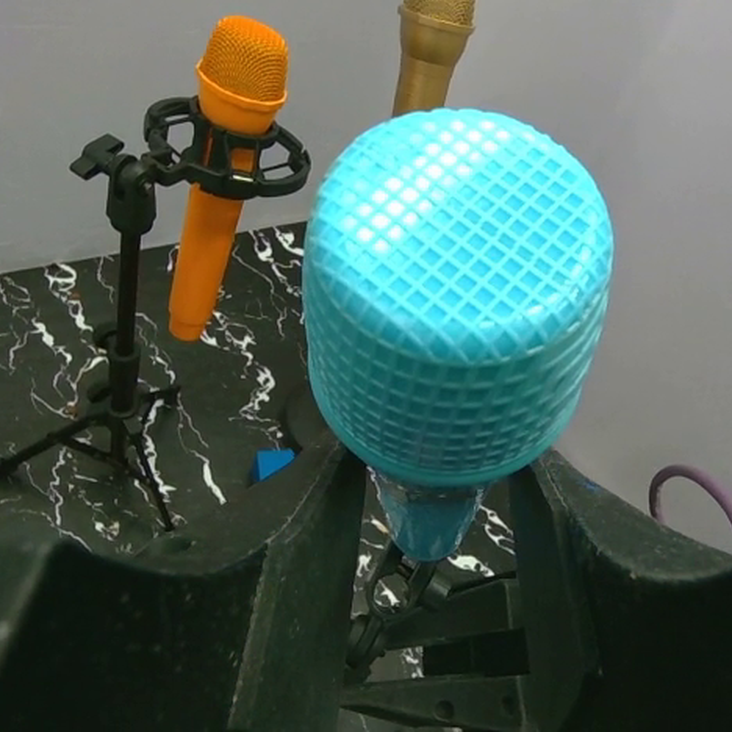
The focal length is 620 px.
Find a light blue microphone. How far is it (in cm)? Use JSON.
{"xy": [459, 246], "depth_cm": 6.9}
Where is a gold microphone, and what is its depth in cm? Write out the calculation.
Pixel: (437, 8)
Opposite edges: (401, 46), (464, 50)
Size in the image = sqrt((464 - 401)**2 + (50 - 46)**2) = 63 px
Physical size ~ 4.0 cm
Distance = focal length * physical size / size in the image = 620 * 4.0 / 63 = 39.4 cm
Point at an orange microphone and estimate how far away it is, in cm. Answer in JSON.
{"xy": [243, 68], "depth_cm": 32.7}
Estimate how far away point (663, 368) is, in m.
0.607
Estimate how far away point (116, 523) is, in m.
0.491
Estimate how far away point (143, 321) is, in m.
0.614
